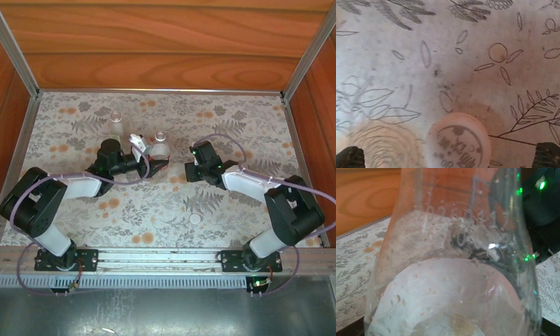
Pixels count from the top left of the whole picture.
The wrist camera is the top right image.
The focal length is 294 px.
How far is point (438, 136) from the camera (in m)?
0.130
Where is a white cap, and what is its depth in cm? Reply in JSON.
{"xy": [458, 146], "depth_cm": 12.5}
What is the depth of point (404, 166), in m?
0.137
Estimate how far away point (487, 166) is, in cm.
12.3
